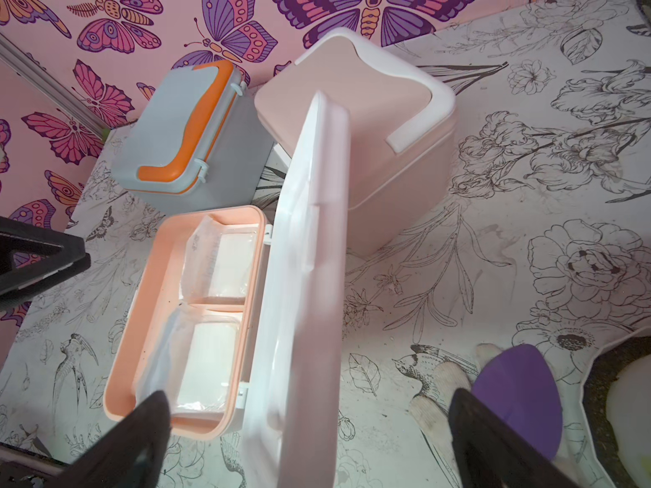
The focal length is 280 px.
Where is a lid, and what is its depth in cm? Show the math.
Position in the image: (159, 163)
Endpoints: (147, 190), (223, 60)
Size in the image = √((223 - 147)² + (190 - 60)²) = 151 px
Real size ≈ 21.6 cm
Depth = focal length · real size / size in the image = 280 · 21.6 / 151 = 40.1 cm
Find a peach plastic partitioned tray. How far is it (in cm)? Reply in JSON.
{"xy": [156, 299], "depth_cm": 35.4}
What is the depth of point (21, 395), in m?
0.52
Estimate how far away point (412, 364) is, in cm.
32.2
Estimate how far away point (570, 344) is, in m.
0.28
